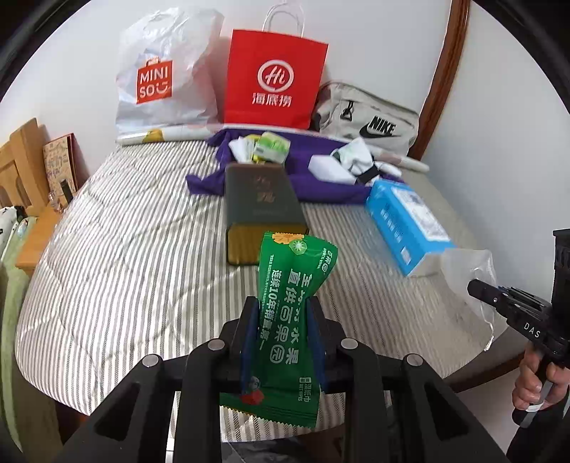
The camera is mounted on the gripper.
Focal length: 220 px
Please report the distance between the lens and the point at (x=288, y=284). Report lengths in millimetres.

Maybe 121 mm.

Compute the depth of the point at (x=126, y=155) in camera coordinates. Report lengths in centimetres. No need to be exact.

Around 35 cm.

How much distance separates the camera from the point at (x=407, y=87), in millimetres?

Close to 530 mm.

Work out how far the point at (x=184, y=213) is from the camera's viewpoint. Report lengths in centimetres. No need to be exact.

Maybe 27 cm.

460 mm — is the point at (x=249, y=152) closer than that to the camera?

yes

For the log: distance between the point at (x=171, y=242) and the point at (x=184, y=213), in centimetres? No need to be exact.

Around 5 cm, point to point.

